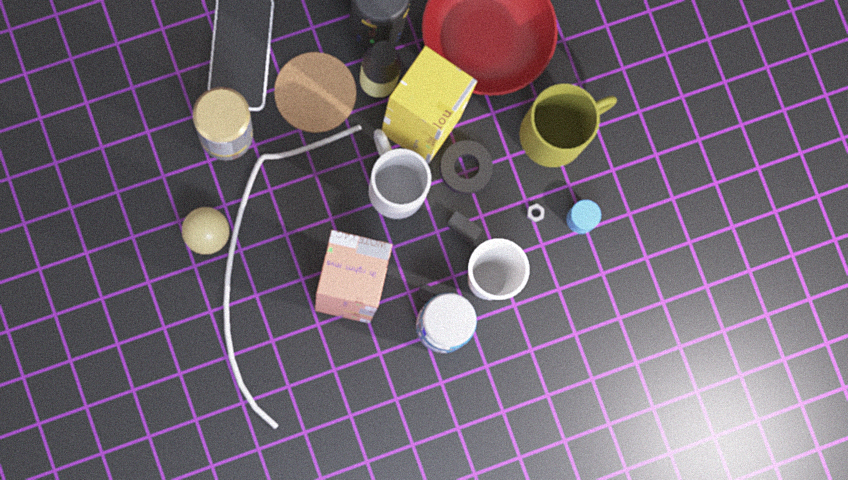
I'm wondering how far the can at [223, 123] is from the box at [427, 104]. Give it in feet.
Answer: 0.8 feet
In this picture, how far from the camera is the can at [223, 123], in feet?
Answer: 6.1 feet
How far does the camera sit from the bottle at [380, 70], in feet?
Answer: 6.2 feet
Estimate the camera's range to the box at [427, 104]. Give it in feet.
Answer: 5.9 feet
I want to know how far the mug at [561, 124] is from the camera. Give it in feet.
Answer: 6.6 feet
